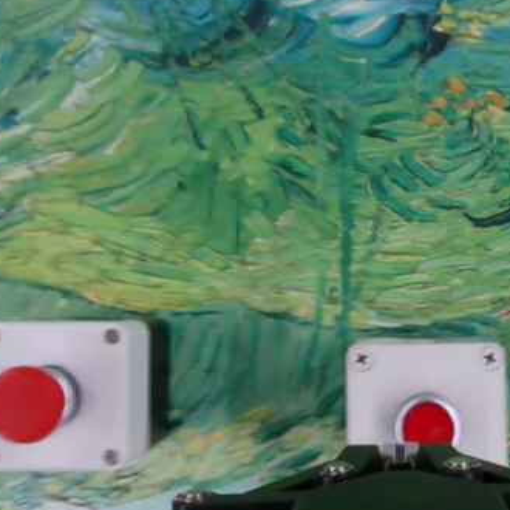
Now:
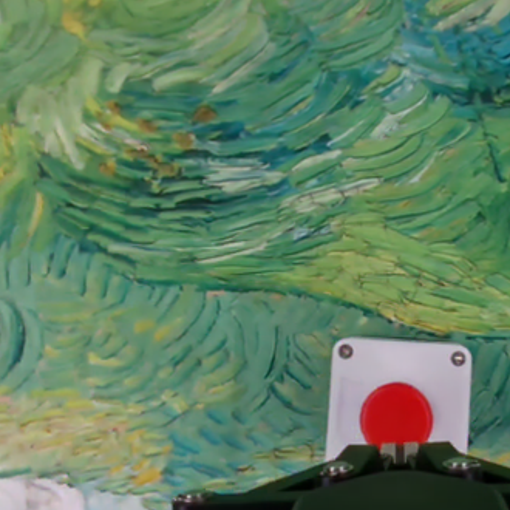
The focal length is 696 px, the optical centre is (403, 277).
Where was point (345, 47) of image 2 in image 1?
[30, 15]
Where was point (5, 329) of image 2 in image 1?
out of view
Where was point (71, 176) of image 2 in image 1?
out of view
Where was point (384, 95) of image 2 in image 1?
[73, 63]
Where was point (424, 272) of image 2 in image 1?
[124, 249]
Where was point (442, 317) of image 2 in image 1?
[146, 294]
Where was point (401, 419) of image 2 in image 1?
[28, 405]
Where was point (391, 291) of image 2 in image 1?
[90, 270]
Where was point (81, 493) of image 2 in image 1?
out of view
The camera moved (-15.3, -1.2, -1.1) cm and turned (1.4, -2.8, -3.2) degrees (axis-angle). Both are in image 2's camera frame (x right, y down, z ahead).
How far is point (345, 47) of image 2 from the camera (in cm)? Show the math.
In image 1: (30, 15)
Lens distortion: small
Corrected for the turn = (30, 15) rotated by (-1.4, 2.8, 3.2) degrees = (90, 21)
Shift in x = 90 - 345 = -255 px
Pixels from centre = 90 - 403 = -313 px
Depth = (focal length · move right - pixels from centre · move ahead) / shift = (696 · (-15.3) - (-313) · (-1.1)) / (-255) = (-10648.8 - 344.3) / (-255) = -10993.1 / (-255) = 43.1 cm
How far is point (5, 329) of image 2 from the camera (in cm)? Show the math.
In image 1: out of view, so can't triangulate
Depth by eye ≈ 43.2 cm
